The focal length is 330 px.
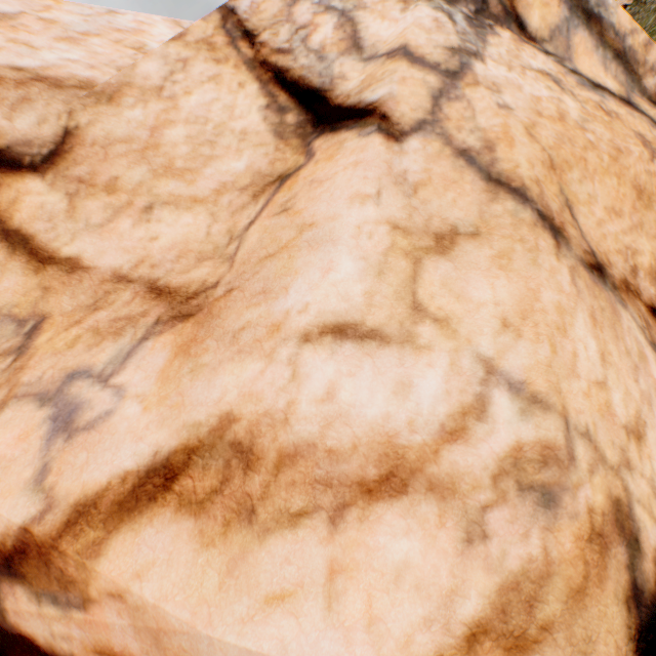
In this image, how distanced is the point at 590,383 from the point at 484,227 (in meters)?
1.38

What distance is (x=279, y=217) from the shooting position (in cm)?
291

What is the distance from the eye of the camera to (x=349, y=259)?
2305 millimetres

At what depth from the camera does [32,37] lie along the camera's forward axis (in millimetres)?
3562

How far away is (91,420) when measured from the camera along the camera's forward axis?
210 cm

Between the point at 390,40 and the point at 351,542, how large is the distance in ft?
16.5

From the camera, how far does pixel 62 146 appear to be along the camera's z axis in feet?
10.2

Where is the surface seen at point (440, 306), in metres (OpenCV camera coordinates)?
(0.77, -0.14, 2.26)

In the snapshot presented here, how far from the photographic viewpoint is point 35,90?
10.4 feet

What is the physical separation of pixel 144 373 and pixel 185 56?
3.69 m

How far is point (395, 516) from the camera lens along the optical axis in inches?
66.1

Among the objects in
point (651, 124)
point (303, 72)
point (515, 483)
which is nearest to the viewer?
point (515, 483)

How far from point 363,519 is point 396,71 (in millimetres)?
4041

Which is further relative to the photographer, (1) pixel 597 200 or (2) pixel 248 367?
(1) pixel 597 200

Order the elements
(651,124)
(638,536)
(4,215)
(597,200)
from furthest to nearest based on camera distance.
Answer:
(651,124)
(597,200)
(4,215)
(638,536)

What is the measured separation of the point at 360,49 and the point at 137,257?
11.6ft

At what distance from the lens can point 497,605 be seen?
158 centimetres

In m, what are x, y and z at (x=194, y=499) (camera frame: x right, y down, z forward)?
(-0.71, 0.91, 1.74)

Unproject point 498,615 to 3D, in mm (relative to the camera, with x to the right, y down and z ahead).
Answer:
(813, 1370, 1562)

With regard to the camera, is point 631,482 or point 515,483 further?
point 631,482

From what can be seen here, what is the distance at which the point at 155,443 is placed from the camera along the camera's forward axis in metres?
1.96

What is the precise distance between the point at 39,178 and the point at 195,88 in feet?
6.02

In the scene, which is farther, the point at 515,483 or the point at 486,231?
the point at 486,231
